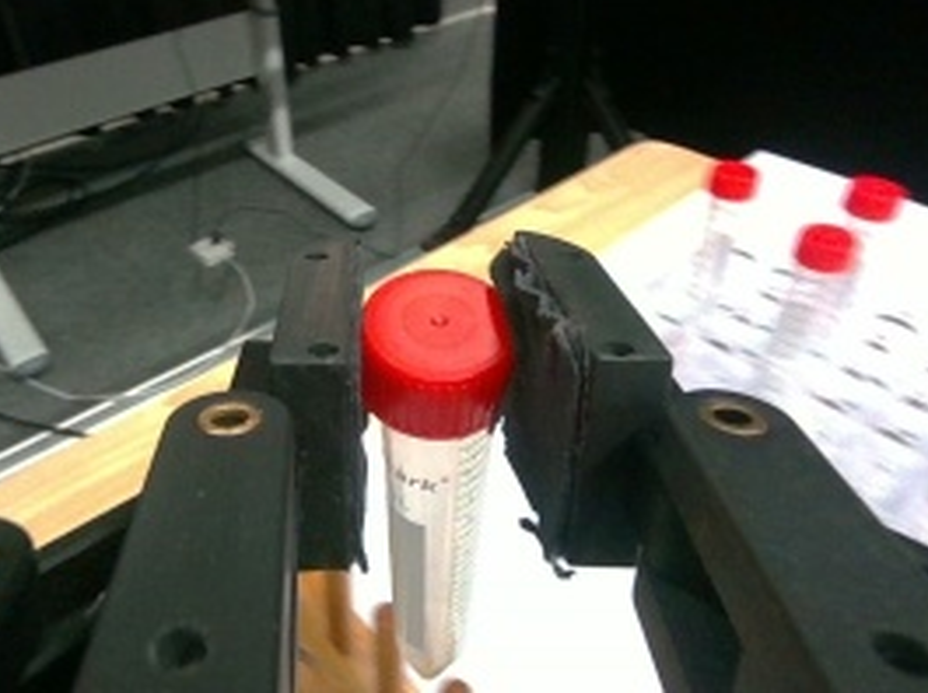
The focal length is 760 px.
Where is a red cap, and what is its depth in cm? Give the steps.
Position in the image: (439, 351)
Endpoints: (435, 271), (435, 439)
Apparent span = 439 − 271 = 168 px
Real span ≈ 2.0 cm
Depth = focal length × real span / apparent span = 760 × 2.0 / 168 = 9.0 cm
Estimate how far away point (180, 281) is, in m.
1.551
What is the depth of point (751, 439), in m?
0.066
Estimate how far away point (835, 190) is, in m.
0.546
